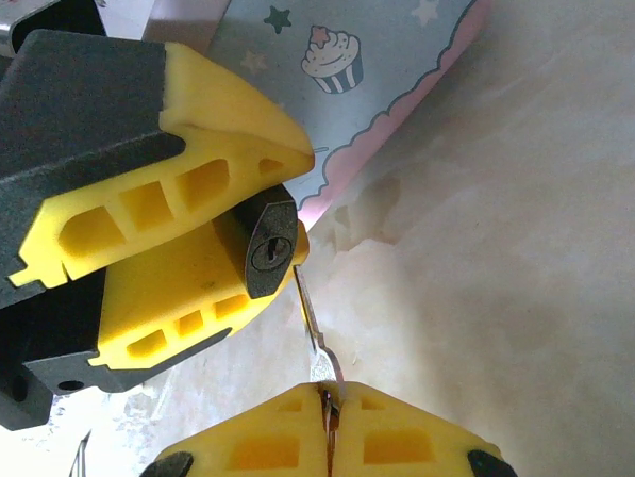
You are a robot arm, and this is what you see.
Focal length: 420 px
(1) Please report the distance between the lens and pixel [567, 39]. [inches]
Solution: about 4.1 inches
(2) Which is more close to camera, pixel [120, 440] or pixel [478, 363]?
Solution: pixel [478, 363]
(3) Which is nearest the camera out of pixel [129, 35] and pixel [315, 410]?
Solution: pixel [315, 410]
